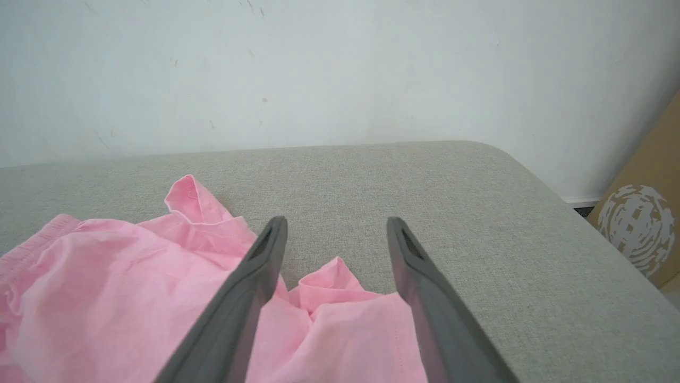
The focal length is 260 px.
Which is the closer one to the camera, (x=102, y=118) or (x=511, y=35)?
(x=511, y=35)

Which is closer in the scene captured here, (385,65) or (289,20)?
(289,20)

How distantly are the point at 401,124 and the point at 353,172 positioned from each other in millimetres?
270

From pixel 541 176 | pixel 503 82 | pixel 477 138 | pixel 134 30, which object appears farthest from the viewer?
pixel 541 176

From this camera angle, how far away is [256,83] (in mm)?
509

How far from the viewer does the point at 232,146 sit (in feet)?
1.935

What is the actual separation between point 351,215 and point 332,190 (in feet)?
0.169

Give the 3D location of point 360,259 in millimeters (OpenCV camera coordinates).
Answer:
(20, 64, 244)

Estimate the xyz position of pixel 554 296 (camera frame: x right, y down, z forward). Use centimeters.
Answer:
(18.5, 9.1, 21.8)

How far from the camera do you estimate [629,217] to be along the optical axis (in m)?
0.602

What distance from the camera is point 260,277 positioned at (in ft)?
0.259

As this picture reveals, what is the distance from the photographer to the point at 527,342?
189mm

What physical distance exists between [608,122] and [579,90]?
141 millimetres

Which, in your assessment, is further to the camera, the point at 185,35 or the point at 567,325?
the point at 185,35

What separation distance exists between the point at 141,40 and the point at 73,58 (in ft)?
0.473

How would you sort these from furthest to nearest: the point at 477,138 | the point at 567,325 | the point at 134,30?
the point at 477,138, the point at 134,30, the point at 567,325

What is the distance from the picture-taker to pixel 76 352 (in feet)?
0.496

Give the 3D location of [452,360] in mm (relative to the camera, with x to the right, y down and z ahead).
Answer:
(26, 38, 58)

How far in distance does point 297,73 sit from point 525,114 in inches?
19.80

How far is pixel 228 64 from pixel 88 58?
0.846 feet

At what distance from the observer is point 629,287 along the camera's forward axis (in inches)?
8.81

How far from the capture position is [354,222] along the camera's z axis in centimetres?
28.2

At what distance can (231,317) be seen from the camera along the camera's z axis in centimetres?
6.5
